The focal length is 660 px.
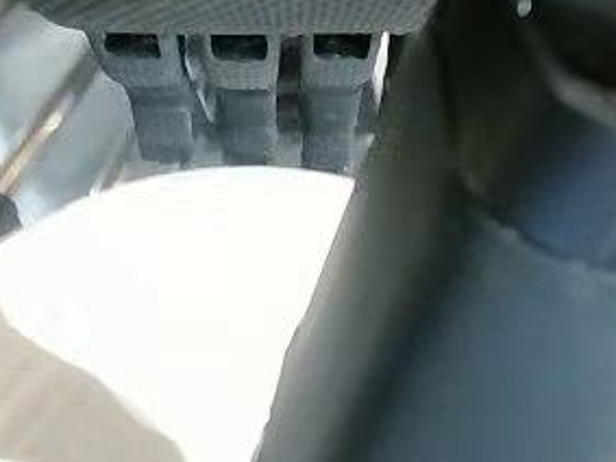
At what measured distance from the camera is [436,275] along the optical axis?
5.5 centimetres

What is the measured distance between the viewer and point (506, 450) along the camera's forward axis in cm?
5.9

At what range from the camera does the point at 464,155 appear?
0.175 feet

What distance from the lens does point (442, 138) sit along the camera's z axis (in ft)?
0.180

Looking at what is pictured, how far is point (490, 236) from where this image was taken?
0.052 meters

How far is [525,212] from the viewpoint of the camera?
0.051 metres

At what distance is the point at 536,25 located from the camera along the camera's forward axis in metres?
0.053

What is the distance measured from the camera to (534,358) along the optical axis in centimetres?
5.4

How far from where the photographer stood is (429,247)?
0.181 ft

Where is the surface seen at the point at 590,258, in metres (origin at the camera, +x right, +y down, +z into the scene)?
(0.022, 0.002, 0.050)

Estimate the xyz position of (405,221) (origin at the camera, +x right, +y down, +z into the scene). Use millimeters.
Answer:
(9, -1, 57)

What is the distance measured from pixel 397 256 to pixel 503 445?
19 mm

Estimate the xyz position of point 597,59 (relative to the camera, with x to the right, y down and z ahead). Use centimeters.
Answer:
(2.4, -1.4, 5.4)
